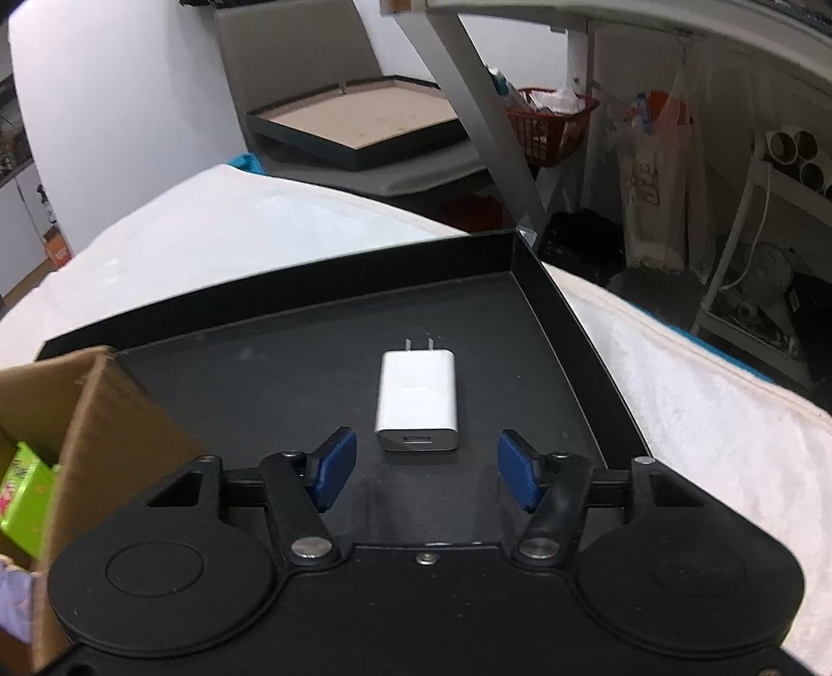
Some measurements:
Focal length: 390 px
Q1. What's the physical length of the white charger?
A. 0.03 m
B. 0.07 m
C. 0.05 m
A1. C

Q2. How far back from the lens is the box @ (108, 426)?
A. 0.04 m
B. 0.09 m
A2. B

Q3. I need the width of the white charger.
A. 0.04 m
B. 0.06 m
C. 0.09 m
A3. A

Q4. Of the two, the tray @ (371, 122) and the white charger, which one is farther back?
A. the tray
B. the white charger
A4. A

